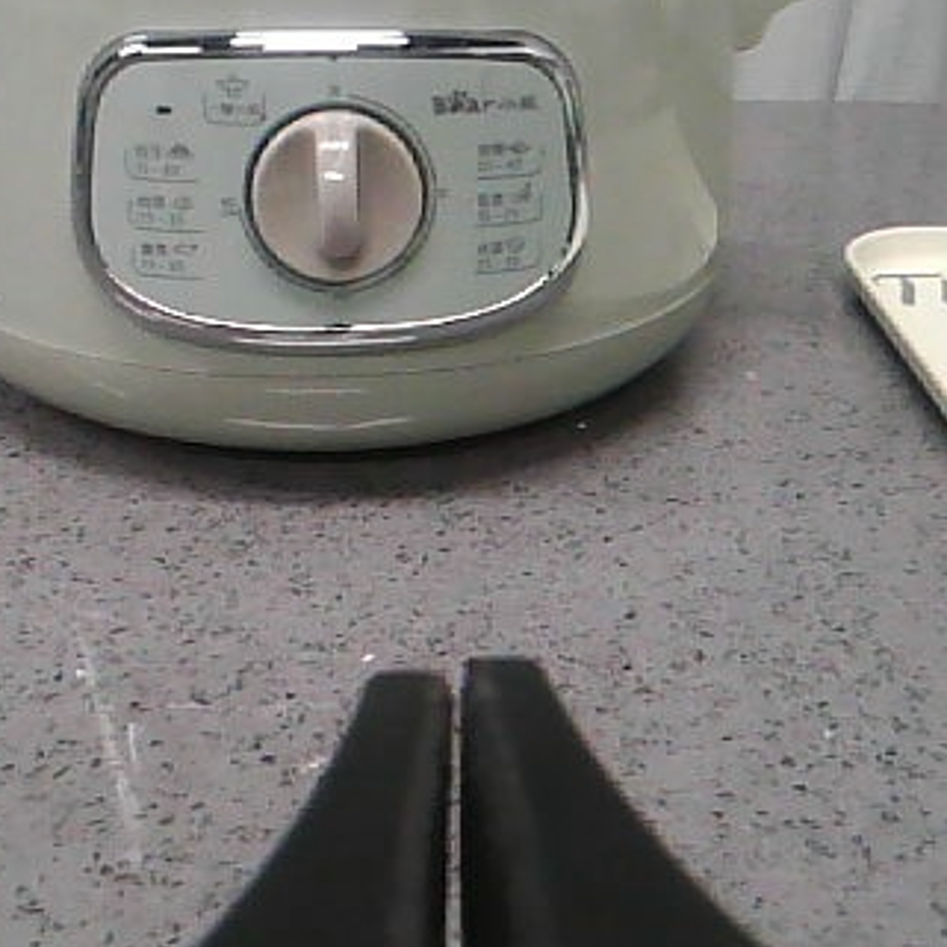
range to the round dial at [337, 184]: 0.320 meters
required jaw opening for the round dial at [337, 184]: 0.039 meters
